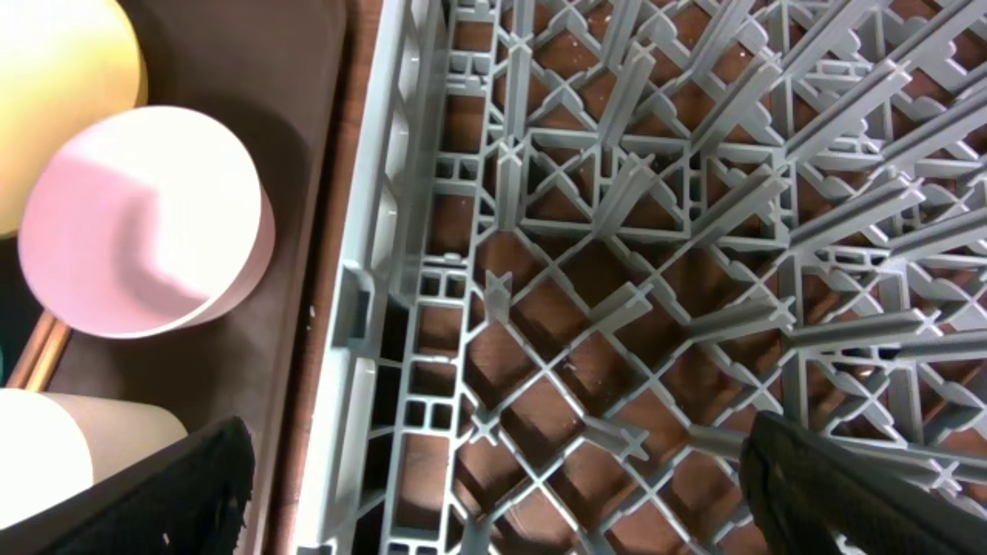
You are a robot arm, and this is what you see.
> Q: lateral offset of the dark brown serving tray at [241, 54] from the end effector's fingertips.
159 mm to the left or so.
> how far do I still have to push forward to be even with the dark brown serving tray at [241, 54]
273 mm ahead.
